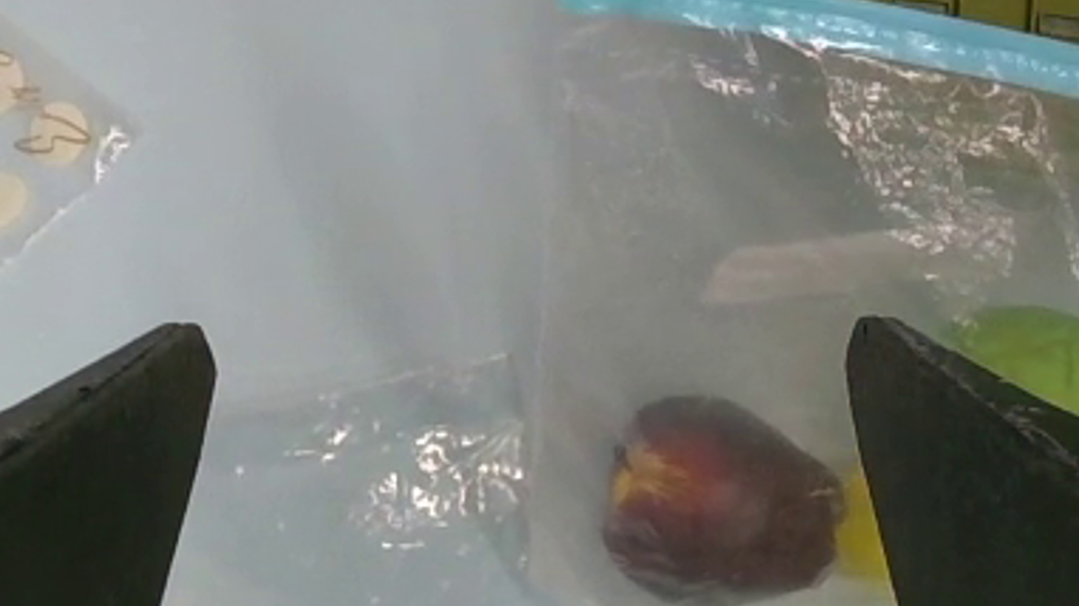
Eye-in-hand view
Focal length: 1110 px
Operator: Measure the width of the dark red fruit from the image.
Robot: ~8.6 cm
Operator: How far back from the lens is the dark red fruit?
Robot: ~40.3 cm
